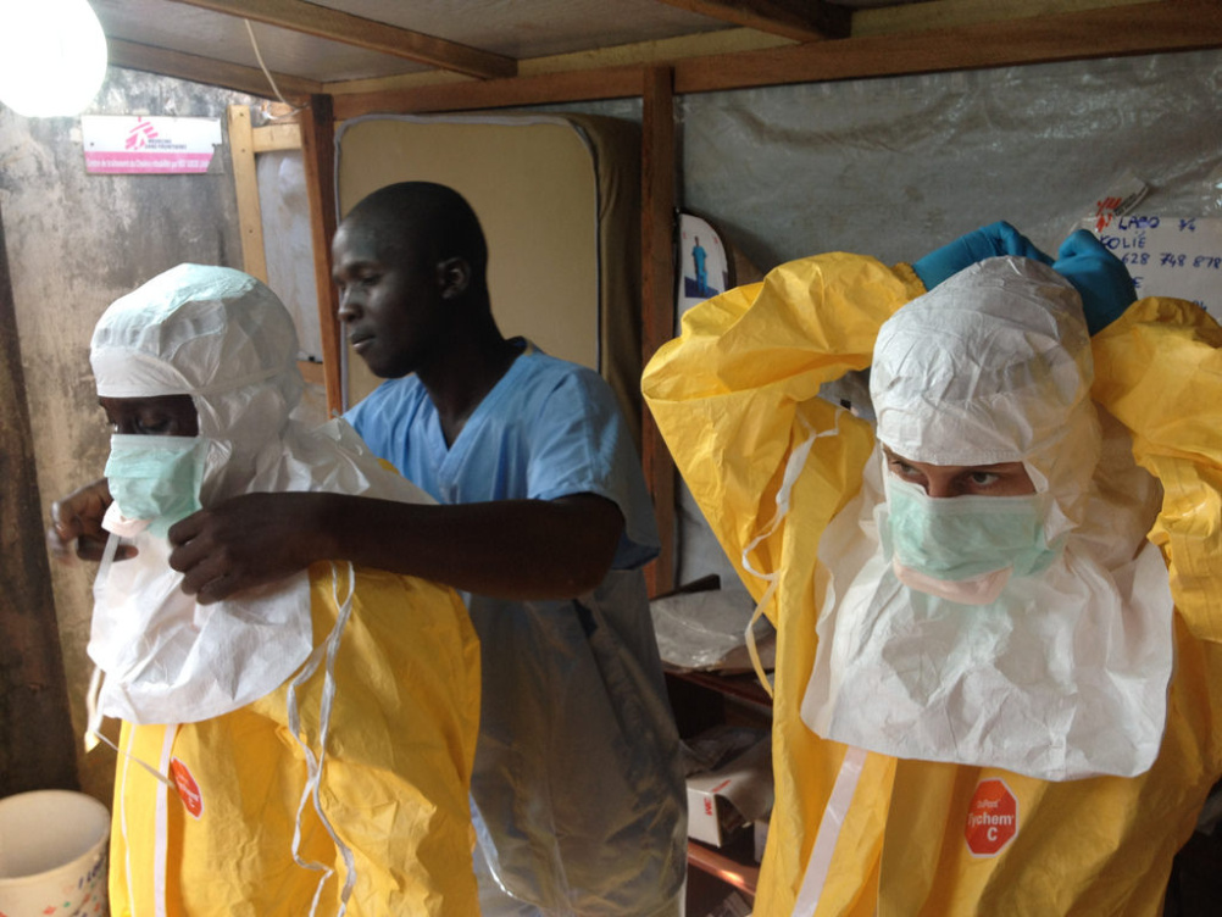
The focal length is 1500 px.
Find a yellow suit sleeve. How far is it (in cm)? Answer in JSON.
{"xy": [771, 393], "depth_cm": 138.9}
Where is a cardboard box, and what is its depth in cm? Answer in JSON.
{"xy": [731, 795], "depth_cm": 212.3}
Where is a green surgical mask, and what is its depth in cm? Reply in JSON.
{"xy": [965, 533], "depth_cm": 127.7}
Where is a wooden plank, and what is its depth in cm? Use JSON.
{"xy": [659, 299], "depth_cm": 247.3}
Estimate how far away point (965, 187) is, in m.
2.067
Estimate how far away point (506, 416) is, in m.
1.593
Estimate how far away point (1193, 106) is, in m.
1.815
